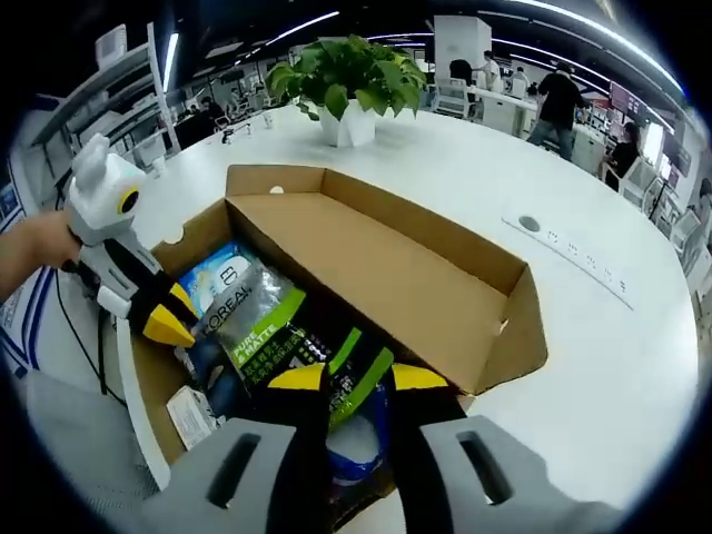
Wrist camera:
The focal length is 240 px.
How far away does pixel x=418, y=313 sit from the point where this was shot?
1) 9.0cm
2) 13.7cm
2
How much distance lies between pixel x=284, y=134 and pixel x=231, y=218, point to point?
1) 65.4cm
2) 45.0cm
1
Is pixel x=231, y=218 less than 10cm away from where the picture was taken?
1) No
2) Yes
1
